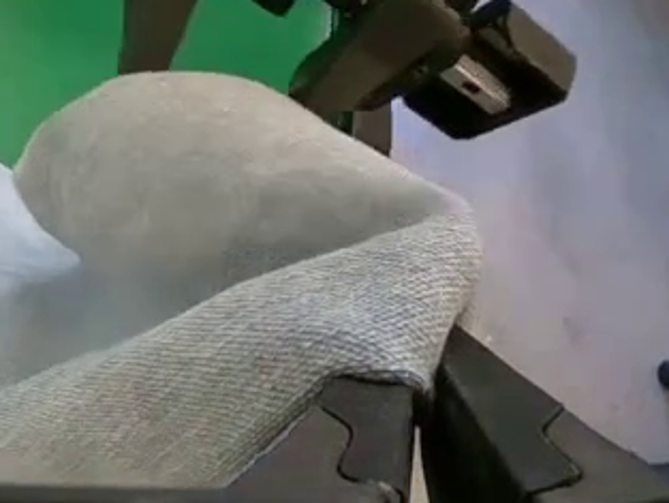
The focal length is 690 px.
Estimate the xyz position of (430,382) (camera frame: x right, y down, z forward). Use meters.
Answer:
(0.012, 0.016, 0.087)

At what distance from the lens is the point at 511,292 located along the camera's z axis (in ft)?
5.306

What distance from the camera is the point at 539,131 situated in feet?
6.365

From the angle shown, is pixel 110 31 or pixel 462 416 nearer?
pixel 462 416

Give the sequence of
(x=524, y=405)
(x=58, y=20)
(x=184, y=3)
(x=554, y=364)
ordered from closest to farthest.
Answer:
(x=524, y=405) < (x=184, y=3) < (x=58, y=20) < (x=554, y=364)

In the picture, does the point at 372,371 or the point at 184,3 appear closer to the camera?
the point at 372,371

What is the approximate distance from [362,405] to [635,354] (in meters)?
1.764

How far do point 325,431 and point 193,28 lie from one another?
1.468 ft

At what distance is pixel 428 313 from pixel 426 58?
121 mm

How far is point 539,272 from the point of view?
1676 mm

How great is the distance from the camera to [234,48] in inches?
18.72

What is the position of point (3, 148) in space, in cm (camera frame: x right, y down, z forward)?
(-18.4, -5.7, 37.9)

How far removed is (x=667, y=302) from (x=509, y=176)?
52.2 cm

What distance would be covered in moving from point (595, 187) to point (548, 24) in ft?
2.069

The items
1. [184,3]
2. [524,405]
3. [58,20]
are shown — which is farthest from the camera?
[58,20]

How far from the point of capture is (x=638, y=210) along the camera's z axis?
1.925m

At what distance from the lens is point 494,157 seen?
5.973ft

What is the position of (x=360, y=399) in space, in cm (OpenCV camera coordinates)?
(0.3, 1.6, 7.6)

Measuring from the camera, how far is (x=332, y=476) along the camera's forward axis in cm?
6.0

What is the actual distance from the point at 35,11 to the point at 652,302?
170.3 centimetres

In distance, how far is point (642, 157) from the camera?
2.054 meters

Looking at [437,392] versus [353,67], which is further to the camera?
[353,67]

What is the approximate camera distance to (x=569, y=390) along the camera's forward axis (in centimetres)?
154.6
